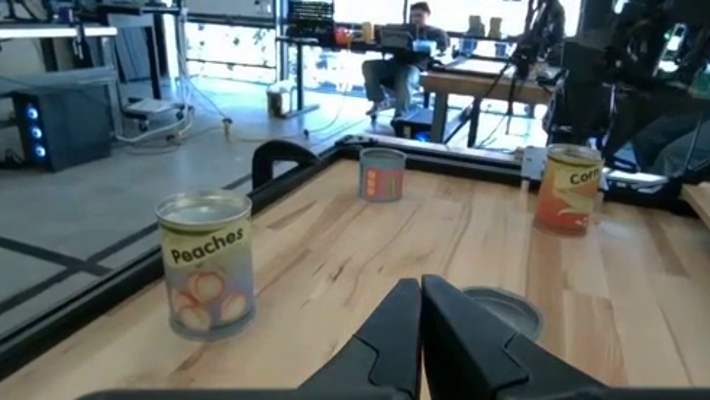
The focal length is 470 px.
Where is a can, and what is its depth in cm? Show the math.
Position in the image: (203, 218)
Edges: (203, 192), (209, 339)
Apparent size = sqrt((209 - 203)**2 + (339 - 192)**2) = 147 px
Physical size ~ 11.5 cm
Depth = focal length * physical size / apparent size = 470 * 11.5 / 147 = 36.8 cm
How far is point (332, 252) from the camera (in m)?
0.505
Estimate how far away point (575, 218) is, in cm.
57.3
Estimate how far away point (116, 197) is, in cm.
273.0
